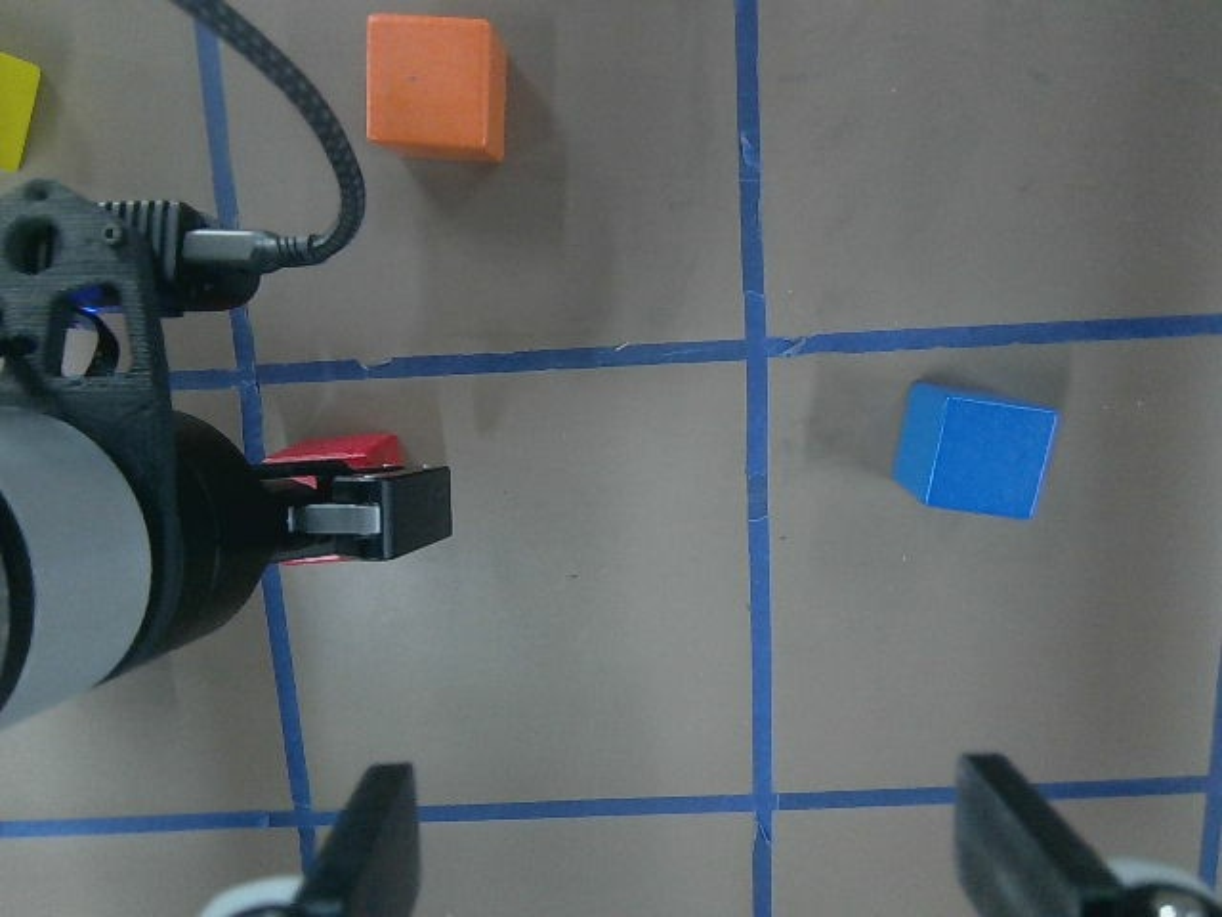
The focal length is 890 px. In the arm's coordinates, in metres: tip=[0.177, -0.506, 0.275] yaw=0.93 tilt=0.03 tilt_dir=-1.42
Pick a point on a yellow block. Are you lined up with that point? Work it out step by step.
Yellow block: at (20, 75)
Spot straight below the gripper: (653, 499)
Error right in the image: about -0.279 m
Error up in the image: about 0.200 m
Image right, in the arm's axes = (cos(yaw), sin(yaw)) = (cos(0.93), sin(0.93)) = (0.598, 0.802)
Image up, in the arm's axes = (-sin(yaw), cos(yaw)) = (-0.802, 0.598)
Move = error right * image right + error up * image up = -0.279 * (0.598, 0.802) + 0.200 * (-0.802, 0.598) = (-0.327, -0.104) m
Goal = tip + move = (0.177, -0.506) + (-0.327, -0.104) = (-0.150, -0.610) m
Distance to move = sqrt((-0.327)^2 + (-0.104)^2) = 0.343 m
Lined up (within 0.02 m)? 0.343 >= 0.02, so no
